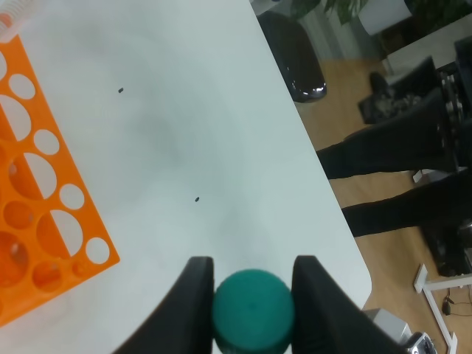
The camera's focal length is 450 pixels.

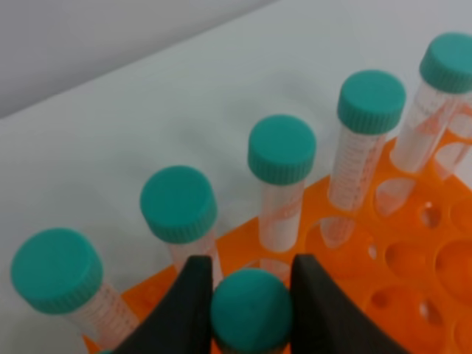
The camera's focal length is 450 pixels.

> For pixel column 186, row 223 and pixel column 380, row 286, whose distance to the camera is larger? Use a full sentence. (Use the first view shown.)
Between pixel column 186, row 223 and pixel column 380, row 286, the object deeper in the scene is pixel column 380, row 286.
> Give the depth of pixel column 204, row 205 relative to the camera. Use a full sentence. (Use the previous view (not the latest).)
Pixel column 204, row 205 has a depth from the camera of 0.442 metres.
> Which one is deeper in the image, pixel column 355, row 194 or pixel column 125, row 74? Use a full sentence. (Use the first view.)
From the camera's viewpoint, the farther of pixel column 125, row 74 and pixel column 355, row 194 is pixel column 355, row 194.
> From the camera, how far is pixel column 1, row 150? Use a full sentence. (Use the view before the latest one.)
The range from the camera to pixel column 1, row 150 is 0.247 metres.
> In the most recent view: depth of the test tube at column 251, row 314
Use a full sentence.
From the lens, the test tube at column 251, row 314 is about 0.104 metres away.
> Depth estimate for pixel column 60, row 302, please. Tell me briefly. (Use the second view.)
Pixel column 60, row 302 is at a depth of 0.112 metres.
